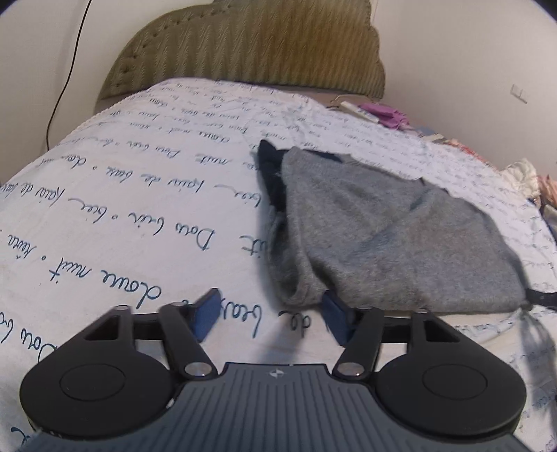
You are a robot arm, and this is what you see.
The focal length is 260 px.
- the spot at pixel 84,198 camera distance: 19 cm.
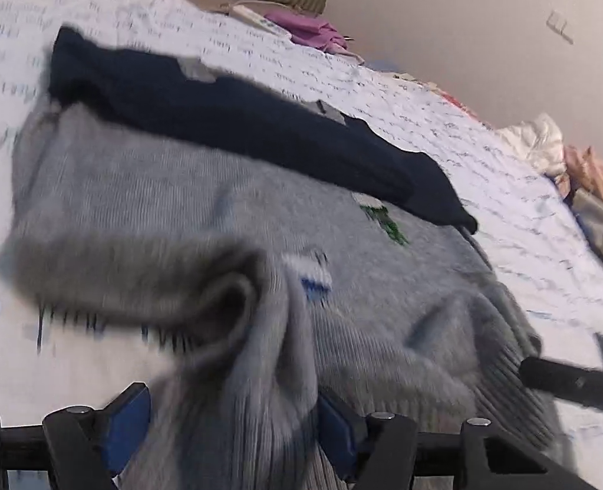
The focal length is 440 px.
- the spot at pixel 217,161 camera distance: 28 cm.
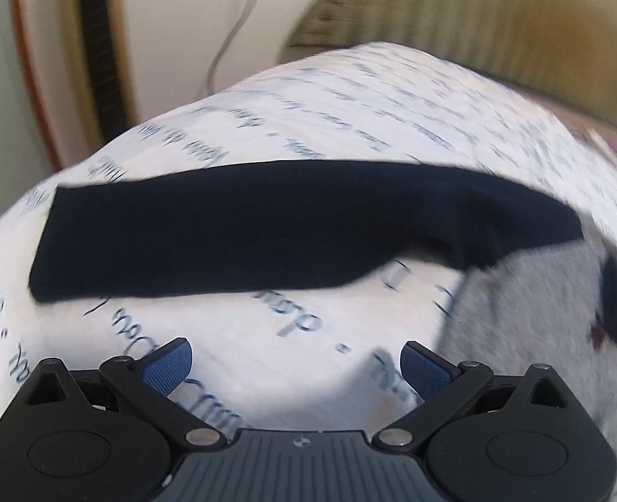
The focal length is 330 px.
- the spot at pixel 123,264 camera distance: 17 cm.
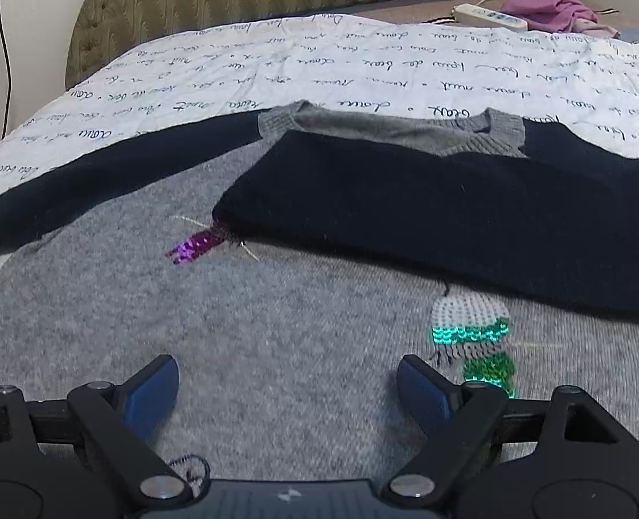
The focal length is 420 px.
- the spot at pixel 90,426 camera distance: 7 cm.
